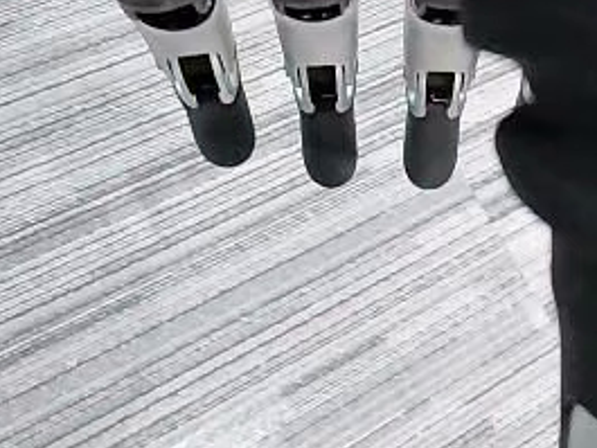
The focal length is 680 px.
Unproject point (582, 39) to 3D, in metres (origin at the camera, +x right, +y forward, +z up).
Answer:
(0.022, 0.052, 0.014)

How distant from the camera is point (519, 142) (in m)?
0.064

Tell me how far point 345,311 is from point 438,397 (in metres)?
0.117

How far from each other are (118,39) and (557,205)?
66.3 cm

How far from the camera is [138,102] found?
661 mm

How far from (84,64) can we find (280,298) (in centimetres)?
26.8

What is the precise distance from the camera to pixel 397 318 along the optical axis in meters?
0.620

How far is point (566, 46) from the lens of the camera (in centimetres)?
5.4

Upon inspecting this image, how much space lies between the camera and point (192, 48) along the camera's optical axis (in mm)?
159

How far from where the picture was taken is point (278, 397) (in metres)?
0.590

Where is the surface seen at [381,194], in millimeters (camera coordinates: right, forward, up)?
(81, 655, 27)

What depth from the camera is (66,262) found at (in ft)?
2.007

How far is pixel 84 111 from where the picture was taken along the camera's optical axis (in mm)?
654

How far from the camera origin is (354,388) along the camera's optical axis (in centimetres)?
59.8

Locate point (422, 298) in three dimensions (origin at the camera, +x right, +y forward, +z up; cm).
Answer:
(11.7, 62.8, -6.9)
